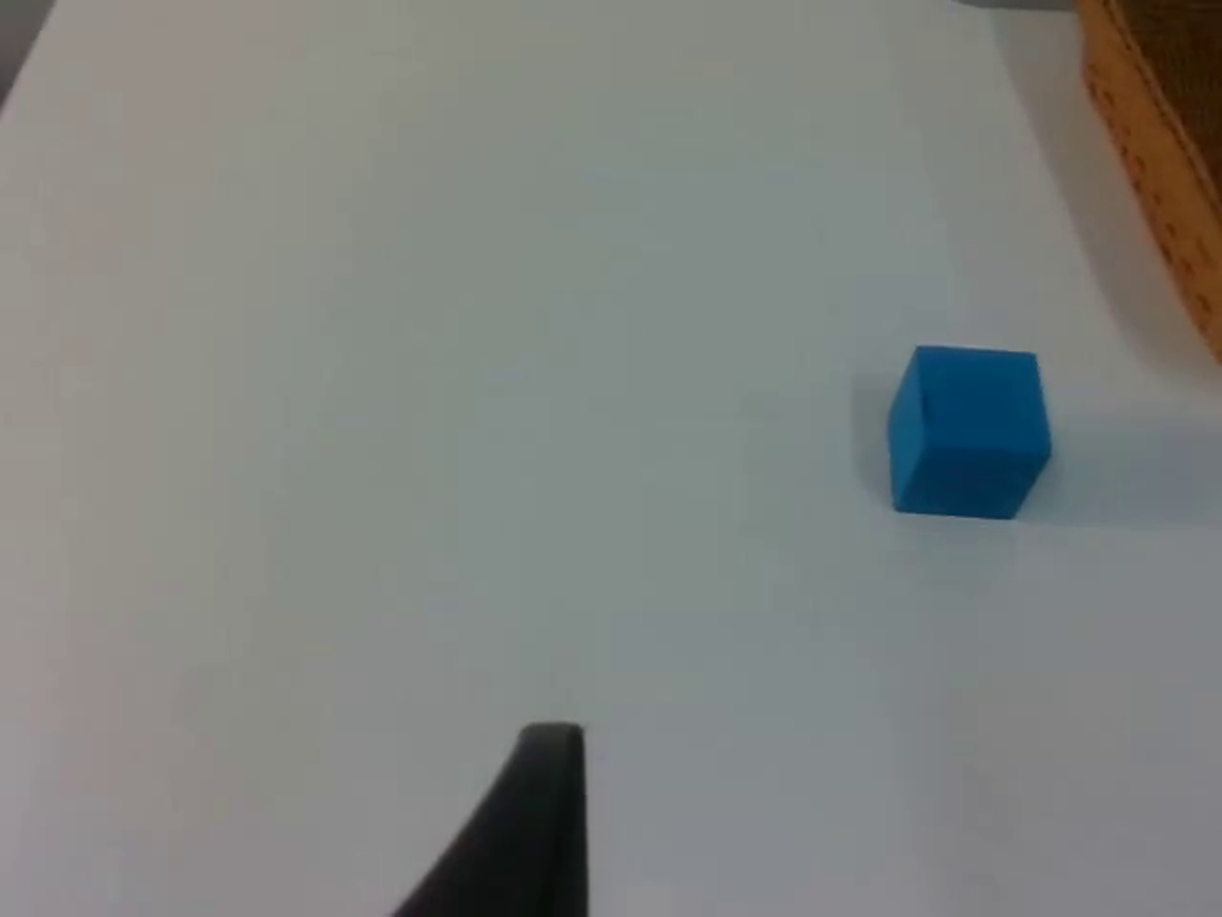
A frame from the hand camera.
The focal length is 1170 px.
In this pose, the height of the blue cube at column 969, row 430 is two inches.
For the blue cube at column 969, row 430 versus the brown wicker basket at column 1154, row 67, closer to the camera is the blue cube.
